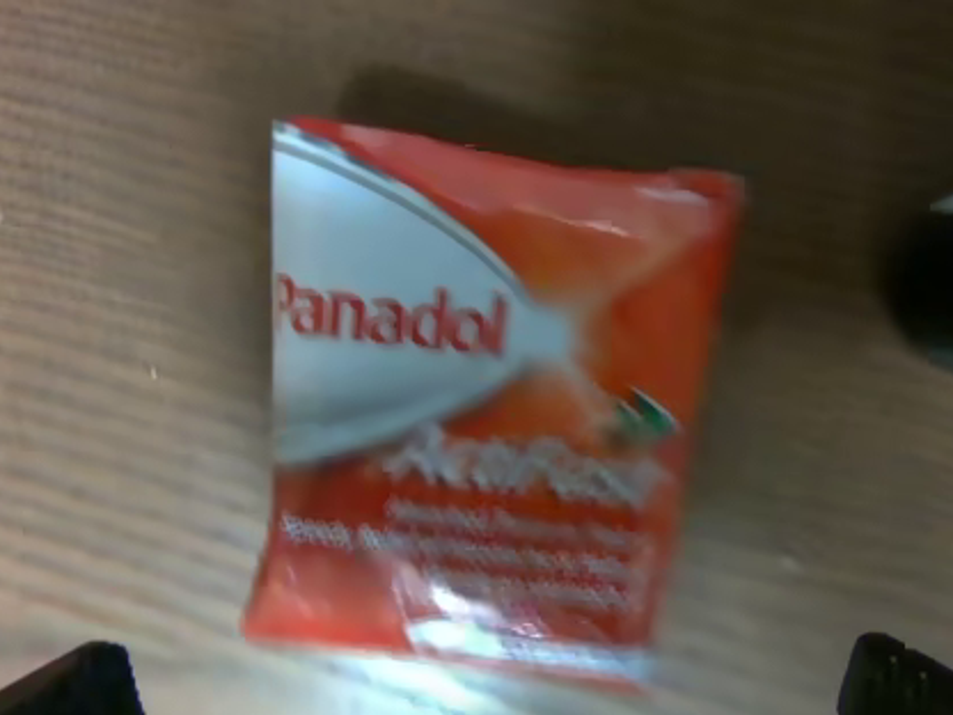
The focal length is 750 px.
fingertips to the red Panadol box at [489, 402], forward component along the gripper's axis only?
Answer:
Around 3.1 centimetres to go.
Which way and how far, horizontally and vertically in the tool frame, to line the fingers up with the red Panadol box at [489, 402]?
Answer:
Go 0.4 centimetres to the right and 2.4 centimetres up.
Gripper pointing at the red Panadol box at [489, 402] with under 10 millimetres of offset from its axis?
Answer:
No.
